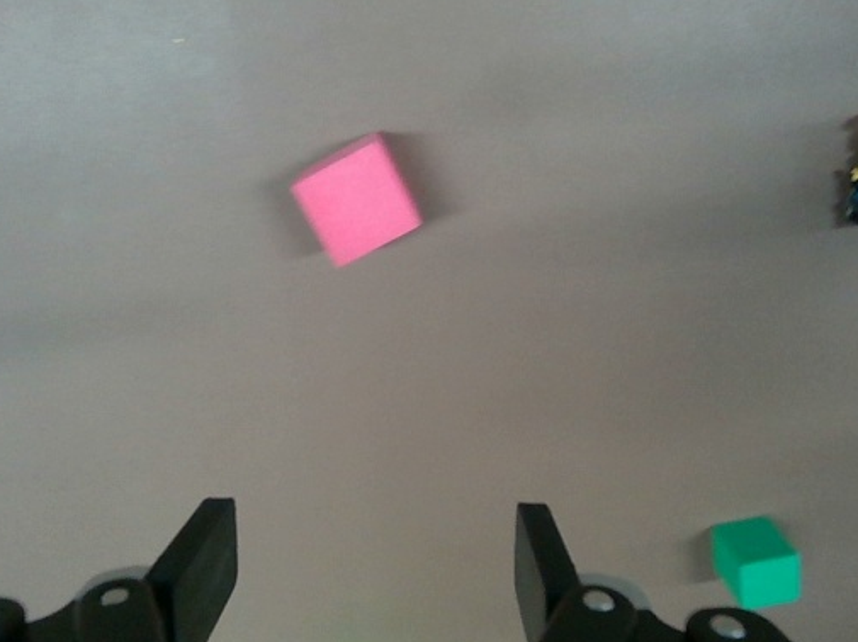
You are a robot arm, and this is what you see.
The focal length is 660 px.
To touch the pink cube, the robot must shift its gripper 0.03 m to the left, 0.11 m up and 0.25 m forward.
